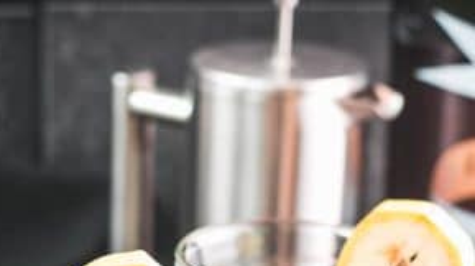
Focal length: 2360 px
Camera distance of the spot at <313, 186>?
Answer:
107.1 cm, roughly.
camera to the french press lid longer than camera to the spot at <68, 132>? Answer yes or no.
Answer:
no
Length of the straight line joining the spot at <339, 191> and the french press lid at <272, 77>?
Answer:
About 6.3 cm, straight-line.
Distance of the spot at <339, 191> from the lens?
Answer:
107.9 cm.
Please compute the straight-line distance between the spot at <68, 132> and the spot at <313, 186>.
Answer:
About 31.1 cm apart.
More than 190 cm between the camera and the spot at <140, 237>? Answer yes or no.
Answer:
no
